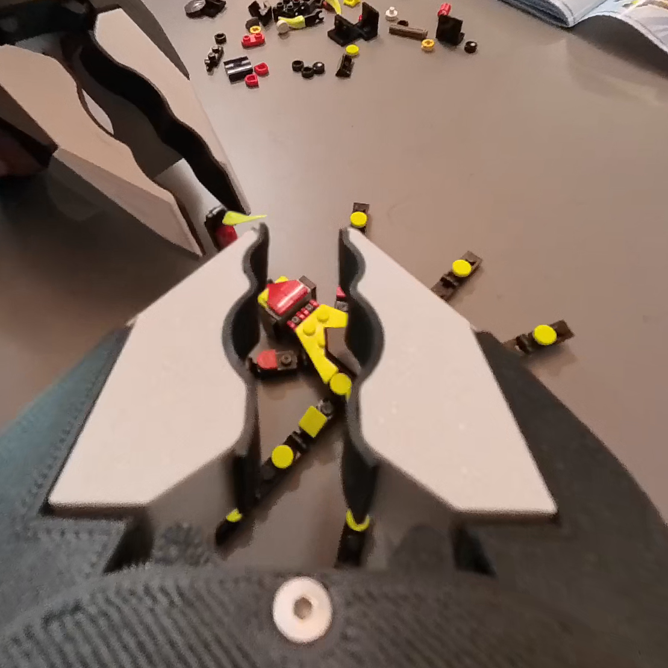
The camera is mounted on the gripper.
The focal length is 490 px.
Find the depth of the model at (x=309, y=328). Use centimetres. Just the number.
19.3
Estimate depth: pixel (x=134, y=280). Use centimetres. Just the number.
22.5
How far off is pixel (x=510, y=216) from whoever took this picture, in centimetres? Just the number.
24.2
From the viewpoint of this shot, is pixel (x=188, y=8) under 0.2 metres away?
Nope
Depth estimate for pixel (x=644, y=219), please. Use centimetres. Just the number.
24.1
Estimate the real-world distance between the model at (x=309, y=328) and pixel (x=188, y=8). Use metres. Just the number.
0.273
